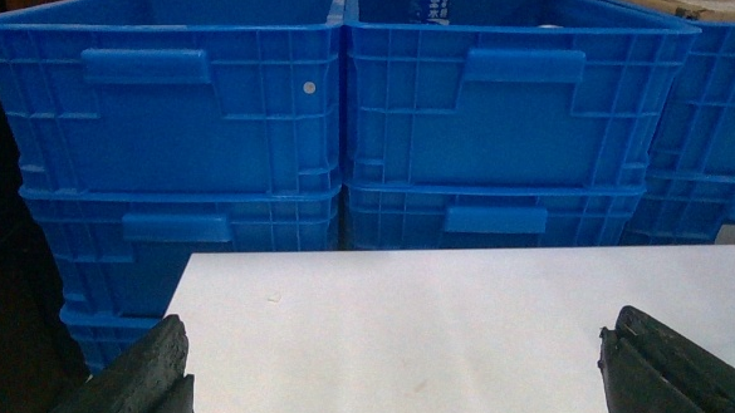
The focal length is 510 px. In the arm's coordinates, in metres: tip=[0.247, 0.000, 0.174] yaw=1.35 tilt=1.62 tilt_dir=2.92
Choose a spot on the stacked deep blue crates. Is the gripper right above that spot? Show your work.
Stacked deep blue crates: at (331, 107)
Spot straight below the gripper: below the image
Error right in the image: about -0.028 m
Error up in the image: about 0.381 m
Image right, in the arm's axes = (cos(yaw), sin(yaw)) = (cos(1.35), sin(1.35)) = (0.219, 0.976)
Image up, in the arm's axes = (-sin(yaw), cos(yaw)) = (-0.976, 0.219)
Move = error right * image right + error up * image up = -0.028 * (0.219, 0.976) + 0.381 * (-0.976, 0.219) = (-0.378, 0.056) m
Goal = tip + move = (0.247, 0.000) + (-0.378, 0.056) = (-0.131, 0.056) m
Length of the move = sqrt((-0.378)^2 + 0.056^2) = 0.382 m
Lined up (within 0.02 m)? 0.382 >= 0.02, so no
